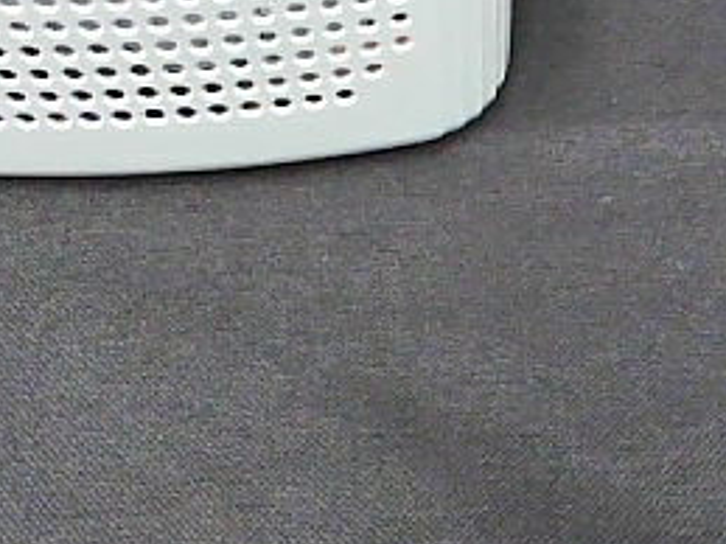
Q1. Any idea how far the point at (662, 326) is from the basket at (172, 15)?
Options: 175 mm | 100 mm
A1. 175 mm

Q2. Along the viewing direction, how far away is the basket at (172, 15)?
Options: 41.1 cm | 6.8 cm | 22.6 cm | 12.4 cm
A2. 41.1 cm

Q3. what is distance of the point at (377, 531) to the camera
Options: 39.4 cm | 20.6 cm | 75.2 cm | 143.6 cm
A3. 39.4 cm

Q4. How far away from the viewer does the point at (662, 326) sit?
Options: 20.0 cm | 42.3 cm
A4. 42.3 cm

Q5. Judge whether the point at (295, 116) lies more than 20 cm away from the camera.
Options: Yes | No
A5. Yes

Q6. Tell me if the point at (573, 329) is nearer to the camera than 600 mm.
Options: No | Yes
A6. Yes

